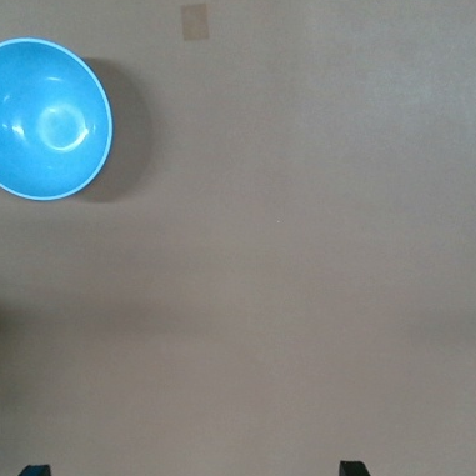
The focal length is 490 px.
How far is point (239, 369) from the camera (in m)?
0.540
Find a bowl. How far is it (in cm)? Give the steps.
Position in the image: (34, 109)
Endpoints: (35, 39), (35, 199)
Size in pixels = 199 − 39 = 160 px
True size ≈ 13.5 cm
Depth = focal length × true size ÷ size in pixels = 490 × 13.5 ÷ 160 = 41.3 cm
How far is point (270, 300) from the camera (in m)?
0.516
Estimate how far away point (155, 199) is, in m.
0.489
